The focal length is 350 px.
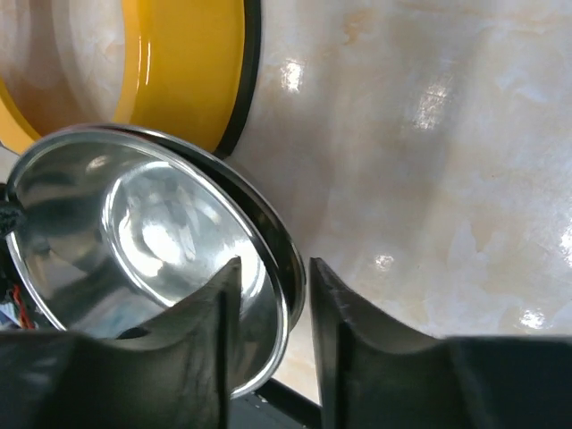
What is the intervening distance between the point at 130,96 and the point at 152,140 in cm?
5.2

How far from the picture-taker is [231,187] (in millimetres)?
124

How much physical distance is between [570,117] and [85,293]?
0.229 m

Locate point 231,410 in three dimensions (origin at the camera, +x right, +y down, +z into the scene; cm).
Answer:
(-4.1, 14.3, 25.8)

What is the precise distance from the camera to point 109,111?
23.5cm

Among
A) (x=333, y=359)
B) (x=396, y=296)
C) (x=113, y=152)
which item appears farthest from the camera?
(x=396, y=296)

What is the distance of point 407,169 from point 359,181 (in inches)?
0.89

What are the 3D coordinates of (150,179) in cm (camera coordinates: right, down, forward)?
(-6.4, -1.8, 16.5)

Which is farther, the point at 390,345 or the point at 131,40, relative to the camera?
the point at 131,40

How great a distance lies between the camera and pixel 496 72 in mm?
127

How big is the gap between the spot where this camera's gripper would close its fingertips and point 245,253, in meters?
0.025

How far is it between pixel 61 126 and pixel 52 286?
0.148 meters

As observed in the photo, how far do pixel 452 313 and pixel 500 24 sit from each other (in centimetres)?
11.8

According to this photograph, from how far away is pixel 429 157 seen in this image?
146mm

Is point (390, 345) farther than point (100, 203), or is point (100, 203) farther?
point (100, 203)

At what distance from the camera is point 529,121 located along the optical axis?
126 millimetres

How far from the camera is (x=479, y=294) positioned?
15.1 cm

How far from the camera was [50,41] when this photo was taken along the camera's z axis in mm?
245

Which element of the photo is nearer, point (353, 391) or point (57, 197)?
point (353, 391)

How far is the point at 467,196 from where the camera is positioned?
143 mm

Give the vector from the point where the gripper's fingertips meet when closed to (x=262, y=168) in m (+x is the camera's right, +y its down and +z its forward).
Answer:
(-0.009, -0.046, 0.039)

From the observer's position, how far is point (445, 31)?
5.15 inches

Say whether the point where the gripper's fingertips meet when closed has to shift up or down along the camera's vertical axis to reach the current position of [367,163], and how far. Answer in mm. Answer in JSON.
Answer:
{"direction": "up", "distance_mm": 45}

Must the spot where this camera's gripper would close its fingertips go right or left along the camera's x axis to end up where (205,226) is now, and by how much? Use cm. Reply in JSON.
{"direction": "left", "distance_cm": 3.6}

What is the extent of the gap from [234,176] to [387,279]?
9.3 cm

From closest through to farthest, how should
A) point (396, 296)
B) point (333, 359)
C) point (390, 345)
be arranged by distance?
point (390, 345) < point (333, 359) < point (396, 296)

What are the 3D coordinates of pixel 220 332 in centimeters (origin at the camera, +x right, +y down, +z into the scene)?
(-1.8, 3.1, 9.5)
